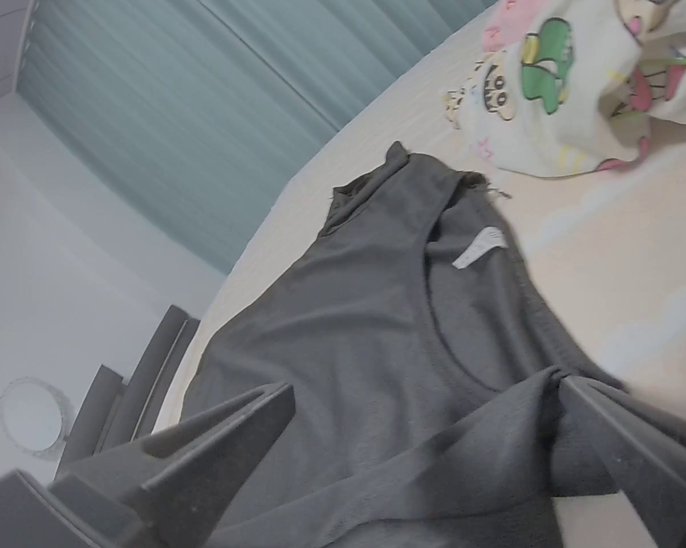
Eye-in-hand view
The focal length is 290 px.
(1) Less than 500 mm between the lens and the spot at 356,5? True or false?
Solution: False.
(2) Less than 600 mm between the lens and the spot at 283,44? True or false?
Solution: False.
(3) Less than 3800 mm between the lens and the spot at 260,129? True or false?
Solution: True.
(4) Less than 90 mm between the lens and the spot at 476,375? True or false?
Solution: False.
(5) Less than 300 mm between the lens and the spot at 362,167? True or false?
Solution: False.
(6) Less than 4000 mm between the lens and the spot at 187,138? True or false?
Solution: True.
